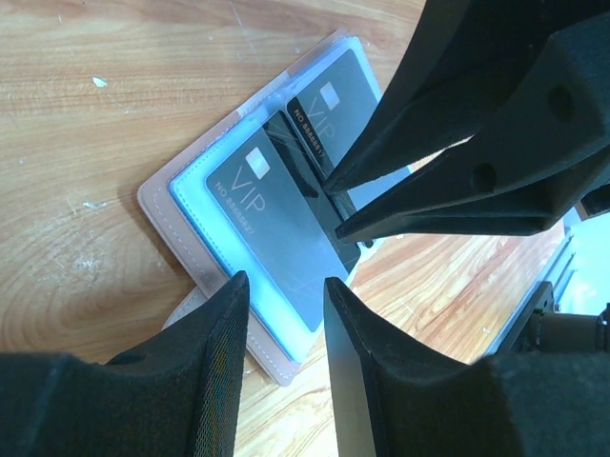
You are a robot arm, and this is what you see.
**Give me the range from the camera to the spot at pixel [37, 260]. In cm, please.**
About 11.4cm.

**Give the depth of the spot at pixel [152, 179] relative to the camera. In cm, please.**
About 13.9cm.

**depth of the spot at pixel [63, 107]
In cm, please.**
About 12.1cm.

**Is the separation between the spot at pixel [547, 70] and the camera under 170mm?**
Yes.

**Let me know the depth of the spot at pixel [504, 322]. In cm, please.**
About 40.9cm.

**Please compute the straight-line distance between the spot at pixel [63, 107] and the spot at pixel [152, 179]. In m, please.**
About 0.034m.

